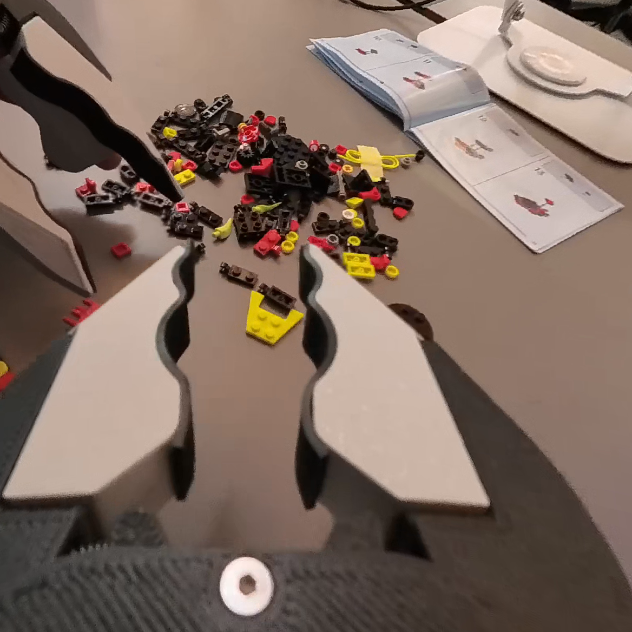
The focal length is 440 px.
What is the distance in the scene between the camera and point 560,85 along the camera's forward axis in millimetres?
427

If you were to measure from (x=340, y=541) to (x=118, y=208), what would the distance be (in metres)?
0.243

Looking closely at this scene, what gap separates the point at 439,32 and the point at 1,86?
1.381 feet

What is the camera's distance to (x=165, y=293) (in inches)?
3.99

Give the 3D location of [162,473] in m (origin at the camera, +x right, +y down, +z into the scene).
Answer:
(-0.025, 0.025, 0.068)

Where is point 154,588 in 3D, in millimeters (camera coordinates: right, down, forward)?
(-19, 31, 50)

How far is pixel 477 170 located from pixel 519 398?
0.180 metres

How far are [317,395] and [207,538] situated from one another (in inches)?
5.14

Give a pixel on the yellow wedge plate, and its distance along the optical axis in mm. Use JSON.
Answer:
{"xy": [269, 319], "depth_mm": 232}

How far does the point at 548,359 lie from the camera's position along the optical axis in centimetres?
26.9

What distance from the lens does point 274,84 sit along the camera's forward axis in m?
0.347

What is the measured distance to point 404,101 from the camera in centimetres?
34.9

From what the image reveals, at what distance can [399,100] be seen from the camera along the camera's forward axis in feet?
1.138

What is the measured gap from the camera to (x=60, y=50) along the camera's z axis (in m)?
0.175

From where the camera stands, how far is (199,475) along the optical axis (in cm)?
18.9
